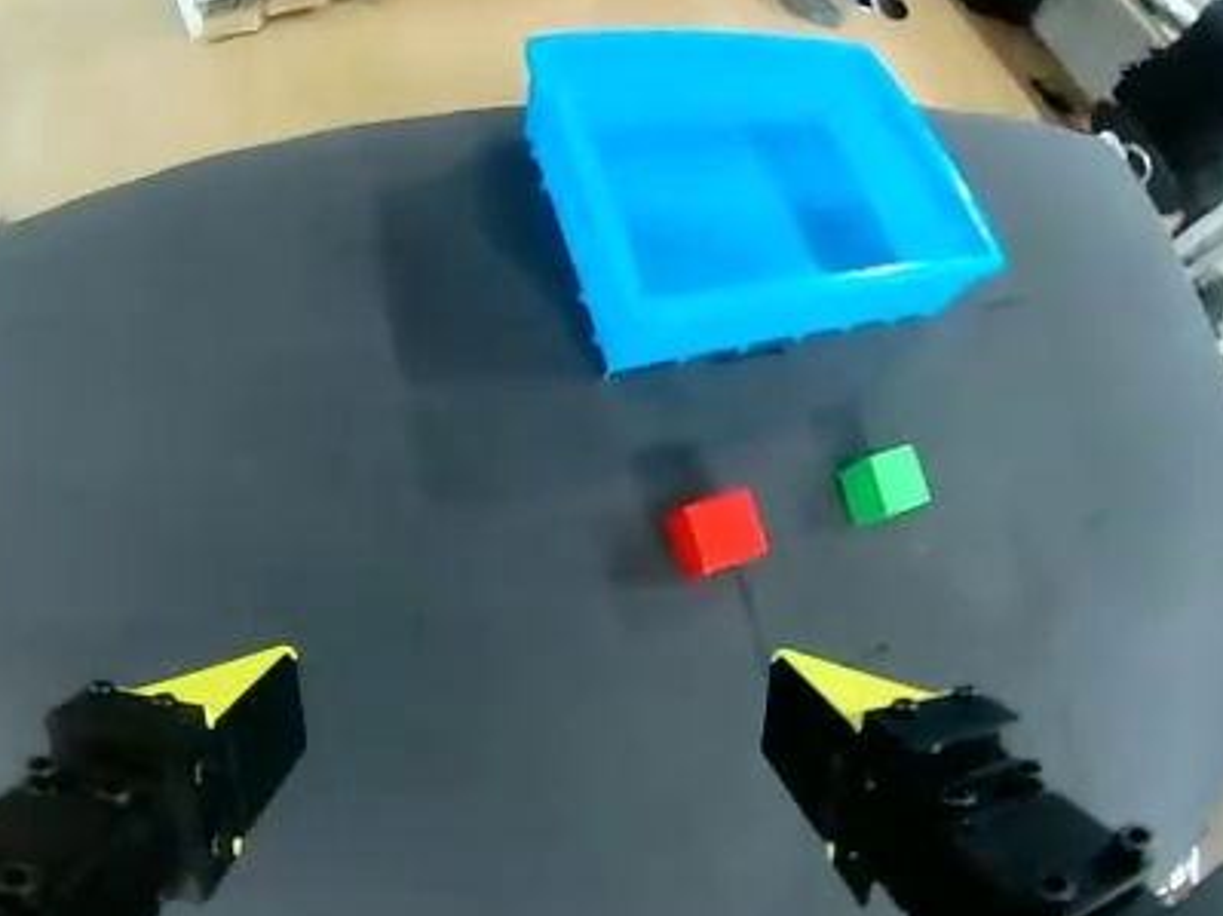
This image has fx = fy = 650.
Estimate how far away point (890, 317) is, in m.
0.319
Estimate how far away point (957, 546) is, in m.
0.287
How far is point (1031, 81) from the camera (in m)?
1.652
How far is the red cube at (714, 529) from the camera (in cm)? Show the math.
Actual size ≈ 3.1 cm
Opposite edges: (704, 498), (728, 571)
Size in pixels = √((728 − 704)² + (571 − 498)²) = 77 px
Depth = focal length × actual size / size in pixels = 650 × 3.1 / 77 = 26.2 cm
